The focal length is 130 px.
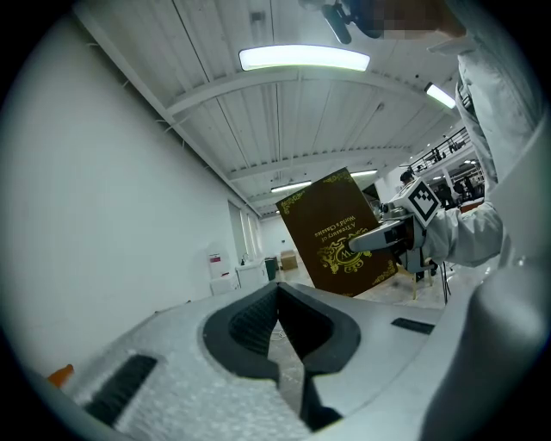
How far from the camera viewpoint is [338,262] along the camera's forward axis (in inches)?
8.45

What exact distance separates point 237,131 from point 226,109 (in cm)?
40.4

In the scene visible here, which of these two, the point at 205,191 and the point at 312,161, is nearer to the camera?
the point at 205,191

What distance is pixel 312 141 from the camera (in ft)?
7.41

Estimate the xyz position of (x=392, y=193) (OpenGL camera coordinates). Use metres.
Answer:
(4.335, 1.011, -3.819)

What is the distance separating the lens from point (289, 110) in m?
1.50

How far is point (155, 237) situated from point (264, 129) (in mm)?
2004

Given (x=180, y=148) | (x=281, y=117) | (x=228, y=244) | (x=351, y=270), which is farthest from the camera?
(x=228, y=244)

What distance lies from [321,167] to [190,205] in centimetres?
327.8

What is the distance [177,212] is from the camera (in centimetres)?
126.4

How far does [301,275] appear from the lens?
360.0 centimetres

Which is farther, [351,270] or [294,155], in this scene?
[294,155]

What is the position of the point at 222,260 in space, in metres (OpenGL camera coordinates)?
(-0.674, -0.515, -1.576)

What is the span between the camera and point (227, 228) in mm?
2675

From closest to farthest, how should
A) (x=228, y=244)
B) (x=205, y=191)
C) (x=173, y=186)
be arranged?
(x=173, y=186) → (x=205, y=191) → (x=228, y=244)

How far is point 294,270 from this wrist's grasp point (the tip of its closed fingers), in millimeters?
4503

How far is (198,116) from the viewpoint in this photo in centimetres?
125.3

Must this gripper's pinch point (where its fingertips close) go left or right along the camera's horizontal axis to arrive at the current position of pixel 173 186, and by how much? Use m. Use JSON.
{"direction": "left", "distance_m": 1.157}

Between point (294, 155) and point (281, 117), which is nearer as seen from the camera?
point (281, 117)

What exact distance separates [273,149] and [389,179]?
4527mm

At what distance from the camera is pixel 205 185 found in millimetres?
2044

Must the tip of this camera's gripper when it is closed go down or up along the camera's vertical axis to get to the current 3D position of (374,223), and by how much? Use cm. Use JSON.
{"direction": "up", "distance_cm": 4.8}

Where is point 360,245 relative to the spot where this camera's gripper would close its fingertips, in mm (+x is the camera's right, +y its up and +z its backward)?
(133, 13, -82)

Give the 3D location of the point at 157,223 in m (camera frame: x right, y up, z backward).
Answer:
(-1.062, -0.026, -0.952)

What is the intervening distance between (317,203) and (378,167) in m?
5.16

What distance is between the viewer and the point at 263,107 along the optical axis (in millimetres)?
1385

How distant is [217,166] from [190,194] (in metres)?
0.86
